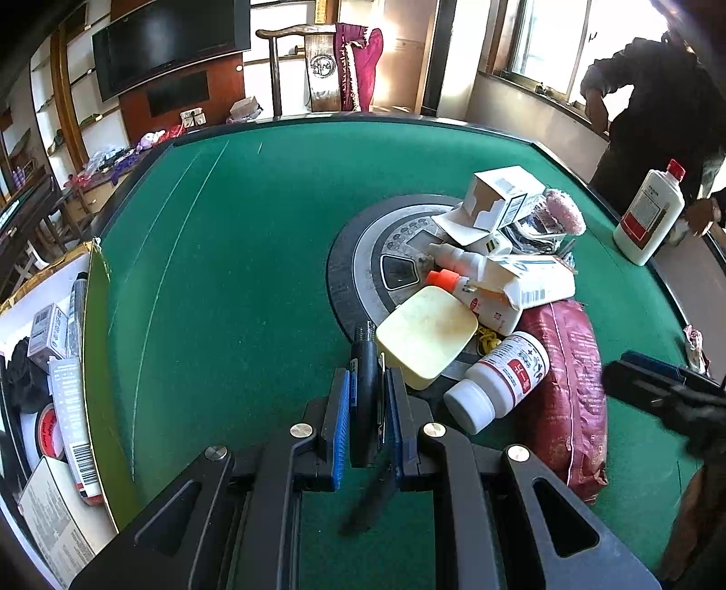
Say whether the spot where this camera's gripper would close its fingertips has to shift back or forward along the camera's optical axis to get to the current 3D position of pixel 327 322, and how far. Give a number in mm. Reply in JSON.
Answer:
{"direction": "forward", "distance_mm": 56}

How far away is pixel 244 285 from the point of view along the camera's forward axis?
0.199 meters

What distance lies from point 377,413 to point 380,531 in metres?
0.076

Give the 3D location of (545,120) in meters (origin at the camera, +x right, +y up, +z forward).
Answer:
(0.992, 1.027, 1.018)

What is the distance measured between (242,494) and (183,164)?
45.8 centimetres

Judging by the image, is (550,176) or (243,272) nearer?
(243,272)

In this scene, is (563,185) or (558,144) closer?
(563,185)

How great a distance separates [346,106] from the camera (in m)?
0.895

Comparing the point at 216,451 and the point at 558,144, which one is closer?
the point at 216,451

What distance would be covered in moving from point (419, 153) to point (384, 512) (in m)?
0.421

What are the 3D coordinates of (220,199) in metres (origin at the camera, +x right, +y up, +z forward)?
(-0.161, 0.122, 0.266)

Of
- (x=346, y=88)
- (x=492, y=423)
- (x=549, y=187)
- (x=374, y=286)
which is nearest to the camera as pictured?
(x=492, y=423)

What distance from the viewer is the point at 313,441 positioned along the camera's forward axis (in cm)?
7.4

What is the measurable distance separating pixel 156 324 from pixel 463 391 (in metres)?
0.217

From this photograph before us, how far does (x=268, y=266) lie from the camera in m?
0.211

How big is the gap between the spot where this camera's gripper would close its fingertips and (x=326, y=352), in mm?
49

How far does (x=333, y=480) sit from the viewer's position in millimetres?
64

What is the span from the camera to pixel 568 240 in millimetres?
273

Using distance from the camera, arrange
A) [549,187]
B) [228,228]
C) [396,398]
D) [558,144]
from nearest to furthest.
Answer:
1. [396,398]
2. [228,228]
3. [549,187]
4. [558,144]

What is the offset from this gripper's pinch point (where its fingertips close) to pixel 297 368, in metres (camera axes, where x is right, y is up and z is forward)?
(-0.041, -0.002, 0.035)

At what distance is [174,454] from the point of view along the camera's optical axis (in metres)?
0.123

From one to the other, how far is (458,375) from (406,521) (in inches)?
3.65

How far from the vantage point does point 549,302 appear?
0.171 meters

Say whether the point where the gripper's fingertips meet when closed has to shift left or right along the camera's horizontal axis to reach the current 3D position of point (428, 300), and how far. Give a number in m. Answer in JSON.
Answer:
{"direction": "right", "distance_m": 0.041}

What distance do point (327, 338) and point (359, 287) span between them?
4.7 cm

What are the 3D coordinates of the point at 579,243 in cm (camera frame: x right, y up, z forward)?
(28.0, 8.4, 27.6)

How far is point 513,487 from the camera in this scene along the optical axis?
0.175ft
